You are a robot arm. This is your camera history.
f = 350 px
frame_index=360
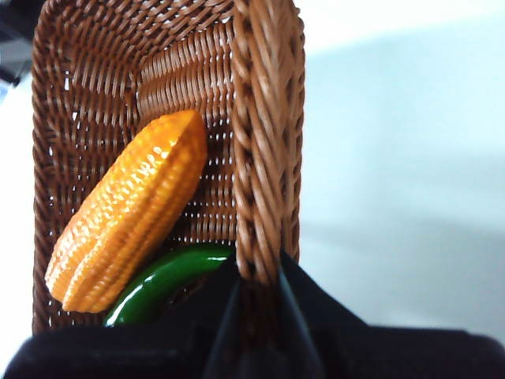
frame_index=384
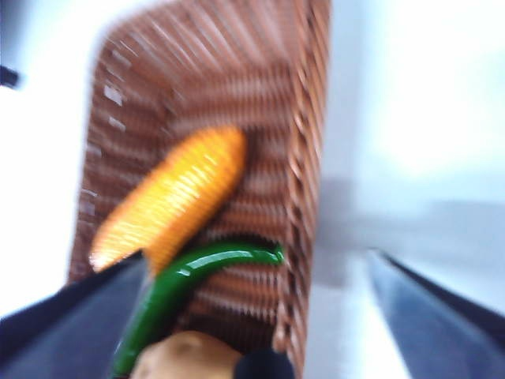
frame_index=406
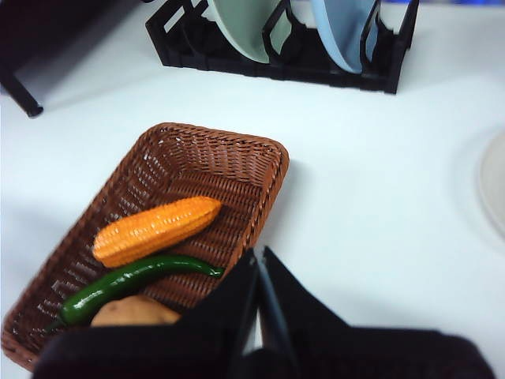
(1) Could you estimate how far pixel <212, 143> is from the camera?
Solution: 0.433 m
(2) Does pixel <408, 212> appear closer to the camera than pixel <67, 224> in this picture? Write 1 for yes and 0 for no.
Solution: 1
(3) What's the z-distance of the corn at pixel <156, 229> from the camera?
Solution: 0.364 m
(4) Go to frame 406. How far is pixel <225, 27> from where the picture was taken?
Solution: 0.486 m
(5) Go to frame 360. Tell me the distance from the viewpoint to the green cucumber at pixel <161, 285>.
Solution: 0.178 m
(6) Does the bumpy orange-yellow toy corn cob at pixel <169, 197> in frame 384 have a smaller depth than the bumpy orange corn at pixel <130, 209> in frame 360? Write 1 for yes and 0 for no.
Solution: 0
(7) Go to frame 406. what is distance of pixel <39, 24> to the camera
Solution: 0.654 m
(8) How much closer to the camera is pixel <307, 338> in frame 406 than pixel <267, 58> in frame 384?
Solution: 0.187 m
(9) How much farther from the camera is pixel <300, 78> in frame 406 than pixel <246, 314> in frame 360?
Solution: 0.459 m
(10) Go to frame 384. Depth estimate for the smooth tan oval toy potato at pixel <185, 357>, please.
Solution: 0.062 m
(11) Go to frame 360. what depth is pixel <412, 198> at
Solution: 0.263 m
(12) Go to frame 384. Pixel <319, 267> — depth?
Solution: 0.230 m
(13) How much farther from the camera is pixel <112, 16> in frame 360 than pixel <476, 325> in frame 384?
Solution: 0.159 m
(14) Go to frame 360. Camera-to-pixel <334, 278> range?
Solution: 0.276 m
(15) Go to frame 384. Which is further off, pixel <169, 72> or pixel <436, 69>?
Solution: Pixel <169, 72>
